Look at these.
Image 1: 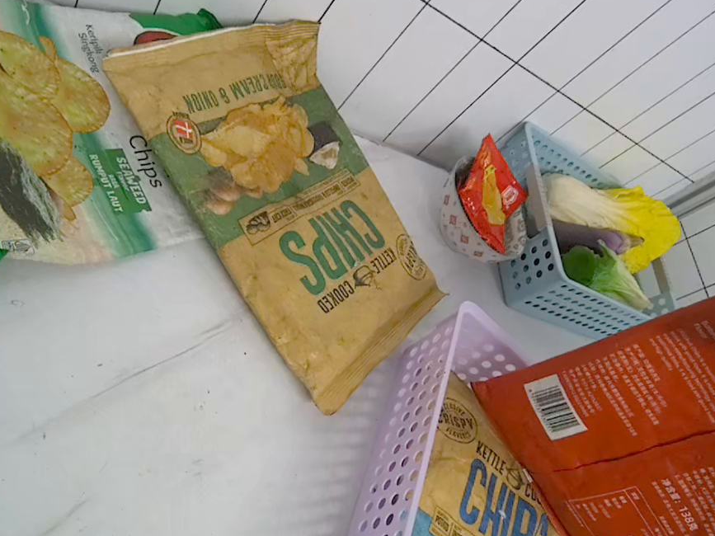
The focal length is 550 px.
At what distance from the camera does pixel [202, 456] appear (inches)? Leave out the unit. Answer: 14
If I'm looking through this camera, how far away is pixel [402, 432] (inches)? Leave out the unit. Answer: 17
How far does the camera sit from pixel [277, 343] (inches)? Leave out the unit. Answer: 16
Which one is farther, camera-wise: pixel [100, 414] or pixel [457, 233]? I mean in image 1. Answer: pixel [457, 233]
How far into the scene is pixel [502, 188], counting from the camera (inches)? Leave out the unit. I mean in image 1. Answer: 26
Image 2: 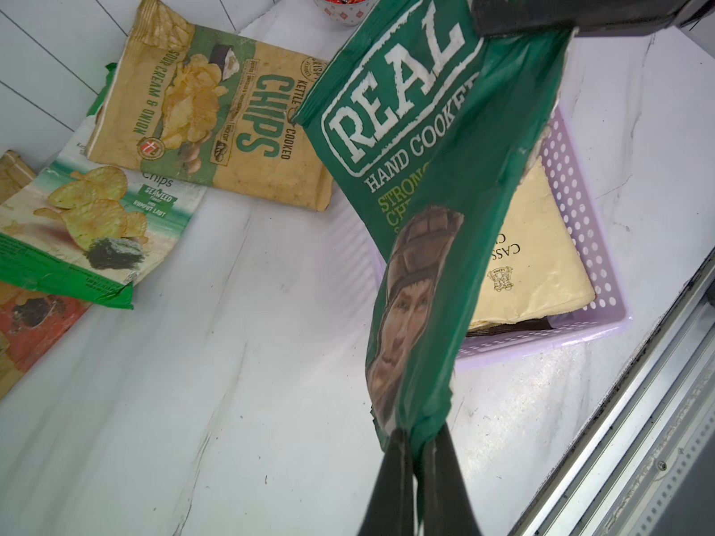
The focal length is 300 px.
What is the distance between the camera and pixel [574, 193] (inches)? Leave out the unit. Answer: 12
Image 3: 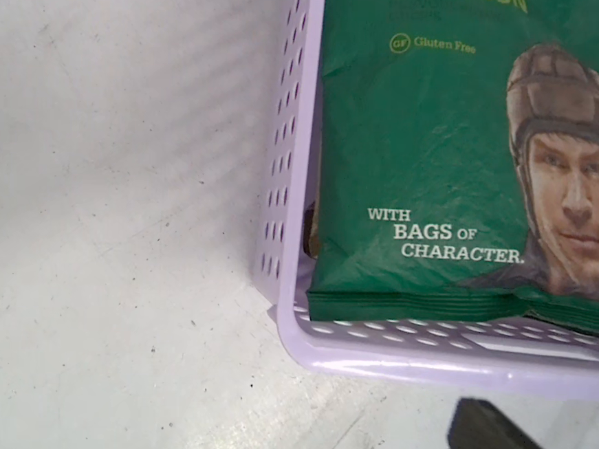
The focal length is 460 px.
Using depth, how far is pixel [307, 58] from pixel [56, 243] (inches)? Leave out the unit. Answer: 6
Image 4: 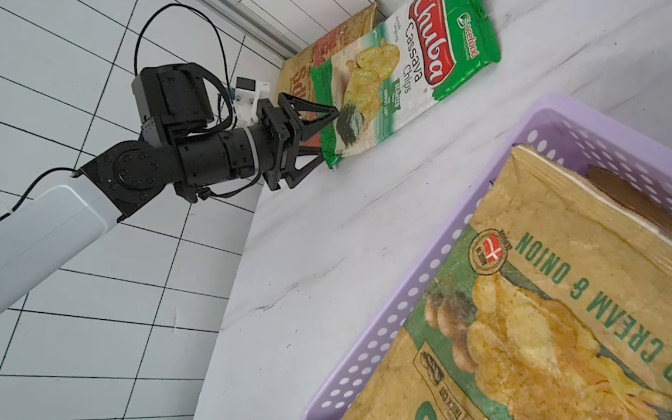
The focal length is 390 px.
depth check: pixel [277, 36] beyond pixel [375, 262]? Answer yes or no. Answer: yes
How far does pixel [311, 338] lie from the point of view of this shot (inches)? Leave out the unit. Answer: 21
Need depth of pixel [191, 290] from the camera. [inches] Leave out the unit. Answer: 30
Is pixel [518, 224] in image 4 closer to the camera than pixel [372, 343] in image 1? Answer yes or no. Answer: yes
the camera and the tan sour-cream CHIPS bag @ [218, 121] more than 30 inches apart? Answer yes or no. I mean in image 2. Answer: no
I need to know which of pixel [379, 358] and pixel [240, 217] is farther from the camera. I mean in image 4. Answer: pixel [240, 217]
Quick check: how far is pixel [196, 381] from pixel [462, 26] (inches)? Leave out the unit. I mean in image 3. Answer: 8
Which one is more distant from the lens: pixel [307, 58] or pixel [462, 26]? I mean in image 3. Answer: pixel [462, 26]
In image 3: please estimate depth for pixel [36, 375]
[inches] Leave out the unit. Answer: 8
